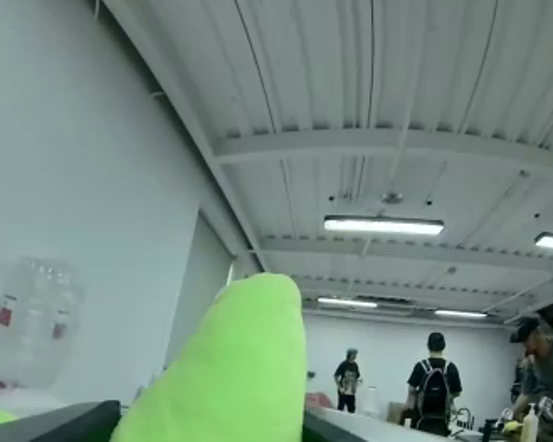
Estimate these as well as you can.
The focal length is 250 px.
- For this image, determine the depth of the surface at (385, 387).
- 4201 mm.
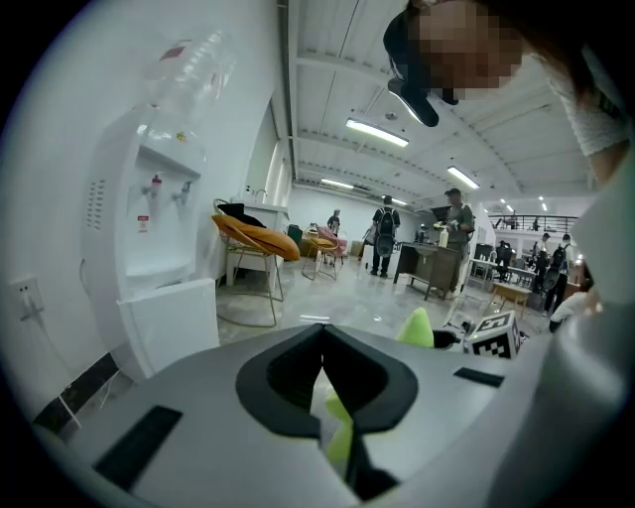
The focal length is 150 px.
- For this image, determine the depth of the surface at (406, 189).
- 4542 mm.
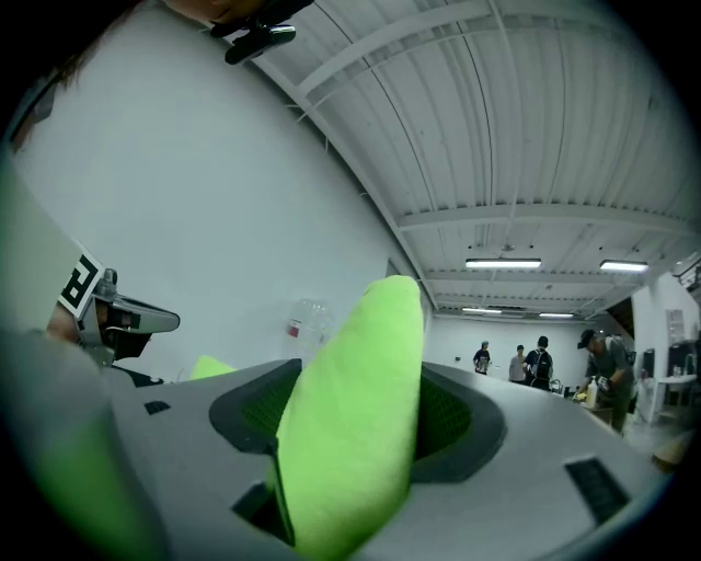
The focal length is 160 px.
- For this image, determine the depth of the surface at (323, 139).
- 1297 mm.
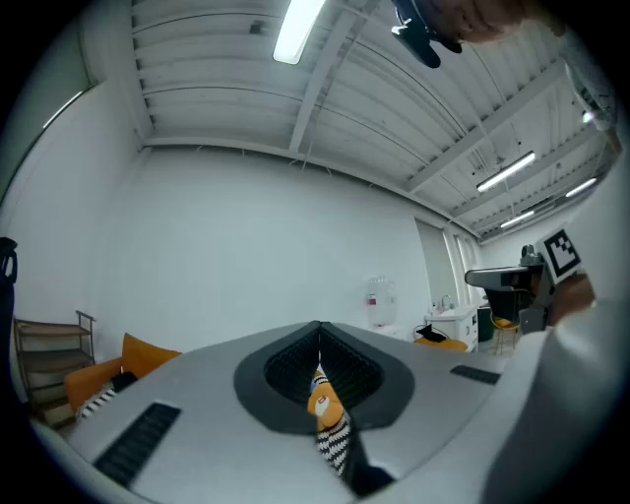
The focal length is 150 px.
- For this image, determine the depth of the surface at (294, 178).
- 1597 mm.
